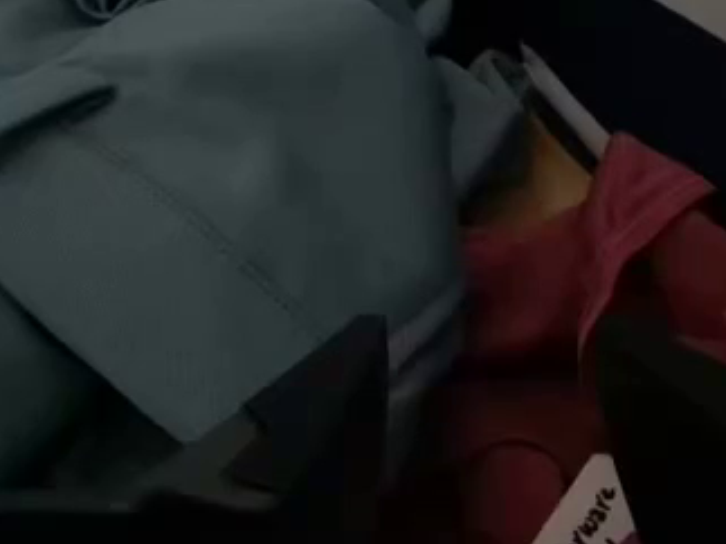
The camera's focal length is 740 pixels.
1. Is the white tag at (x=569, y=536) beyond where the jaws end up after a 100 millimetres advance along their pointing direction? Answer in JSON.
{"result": false}
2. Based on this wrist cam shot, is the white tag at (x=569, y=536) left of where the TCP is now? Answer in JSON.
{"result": false}
